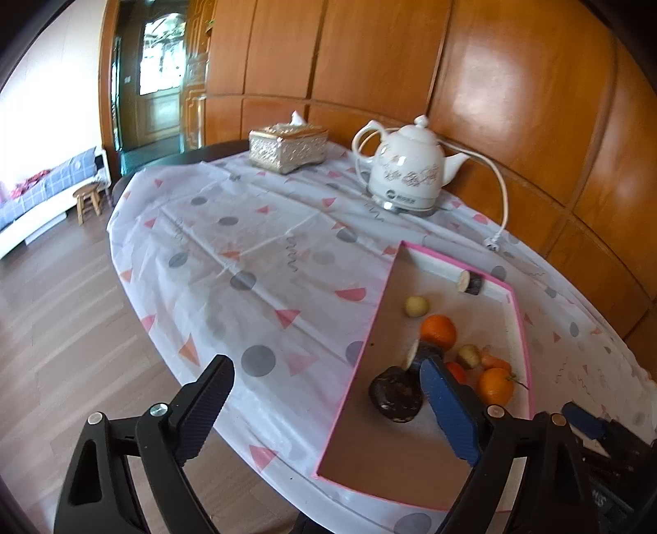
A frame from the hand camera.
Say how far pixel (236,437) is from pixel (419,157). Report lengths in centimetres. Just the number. 48.8
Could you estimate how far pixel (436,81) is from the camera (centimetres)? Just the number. 39.1
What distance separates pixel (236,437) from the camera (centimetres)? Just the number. 17.9
